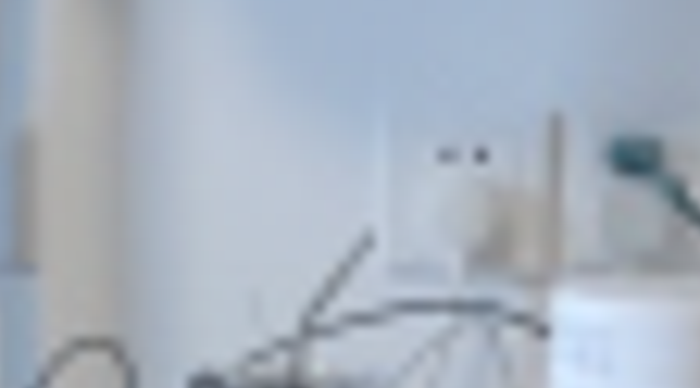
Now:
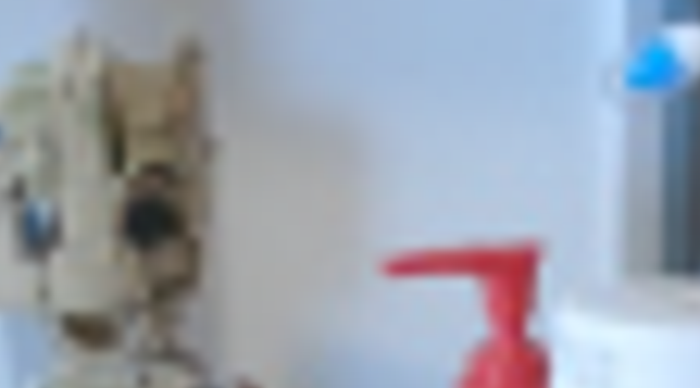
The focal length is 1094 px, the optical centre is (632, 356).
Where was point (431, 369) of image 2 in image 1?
out of view
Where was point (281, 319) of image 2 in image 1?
out of view
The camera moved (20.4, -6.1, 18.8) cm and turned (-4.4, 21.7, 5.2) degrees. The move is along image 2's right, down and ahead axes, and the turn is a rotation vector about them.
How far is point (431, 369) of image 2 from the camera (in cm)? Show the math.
In image 1: out of view, so can't triangulate
Estimated depth ≈ 49.0 cm
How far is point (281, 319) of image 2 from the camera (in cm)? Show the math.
In image 1: out of view, so can't triangulate
Estimated depth ≈ 45.5 cm
